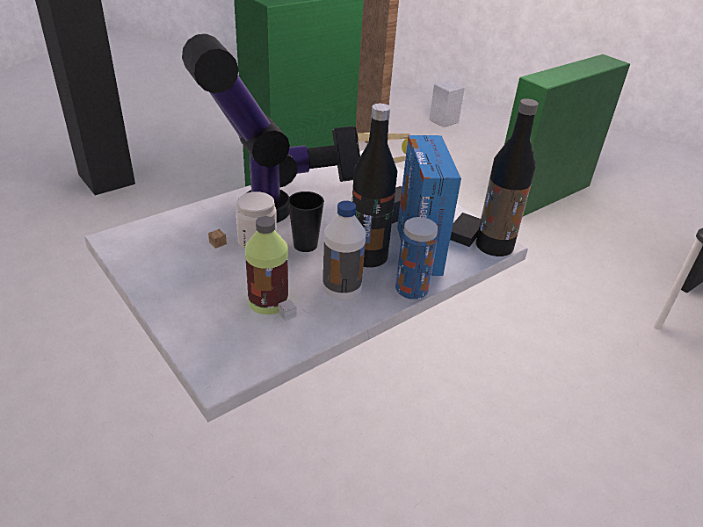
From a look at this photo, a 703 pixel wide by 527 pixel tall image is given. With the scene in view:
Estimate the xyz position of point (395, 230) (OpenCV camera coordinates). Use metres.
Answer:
(0.091, -0.067, 1.245)

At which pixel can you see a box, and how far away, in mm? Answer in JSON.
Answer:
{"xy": [430, 191], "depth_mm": 1018}

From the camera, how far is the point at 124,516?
168.8 cm

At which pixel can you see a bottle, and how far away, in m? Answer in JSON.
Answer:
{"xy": [375, 189], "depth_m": 1.039}

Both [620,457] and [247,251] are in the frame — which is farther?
[620,457]

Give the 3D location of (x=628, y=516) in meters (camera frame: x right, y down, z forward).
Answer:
(0.805, 0.734, 1.770)

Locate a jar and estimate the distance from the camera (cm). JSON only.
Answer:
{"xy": [416, 257], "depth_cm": 101.3}

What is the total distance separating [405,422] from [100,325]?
1.18 meters

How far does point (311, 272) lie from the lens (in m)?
1.12

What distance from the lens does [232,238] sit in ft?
3.91

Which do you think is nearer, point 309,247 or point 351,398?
point 309,247

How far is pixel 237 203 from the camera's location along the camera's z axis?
44.12 inches

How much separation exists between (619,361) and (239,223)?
5.618ft

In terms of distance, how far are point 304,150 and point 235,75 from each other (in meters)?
0.27

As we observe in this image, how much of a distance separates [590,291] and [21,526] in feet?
7.26

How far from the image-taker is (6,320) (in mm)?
2267

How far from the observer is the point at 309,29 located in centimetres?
244.0

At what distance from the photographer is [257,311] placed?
40.37 inches

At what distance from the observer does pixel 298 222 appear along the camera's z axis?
3.684 feet

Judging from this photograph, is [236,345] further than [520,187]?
No
